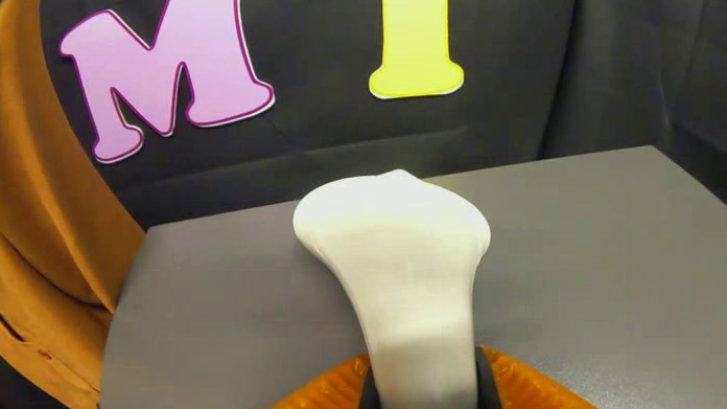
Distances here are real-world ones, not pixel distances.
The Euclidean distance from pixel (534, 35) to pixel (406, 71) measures 0.260 m.
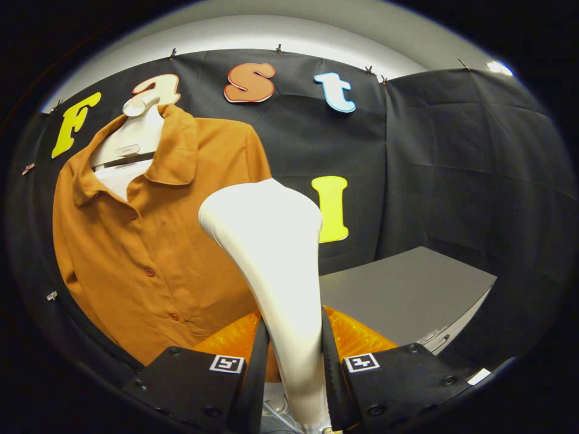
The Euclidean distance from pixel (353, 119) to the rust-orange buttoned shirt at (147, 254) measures 0.960 m.
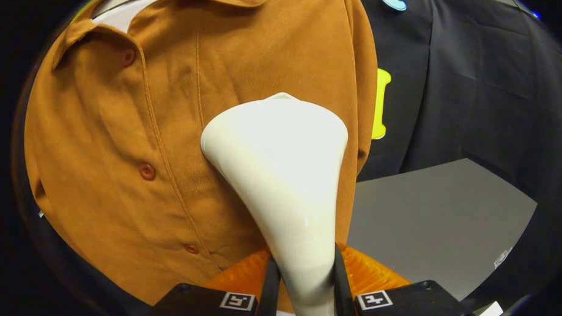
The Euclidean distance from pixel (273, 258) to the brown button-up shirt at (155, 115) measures 0.134 m.
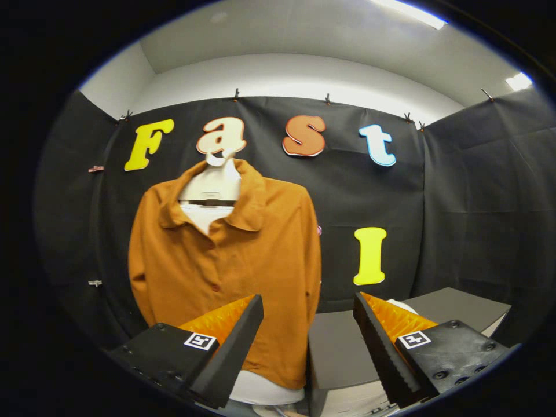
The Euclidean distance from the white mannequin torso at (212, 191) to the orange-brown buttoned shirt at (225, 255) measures 0.148 m.
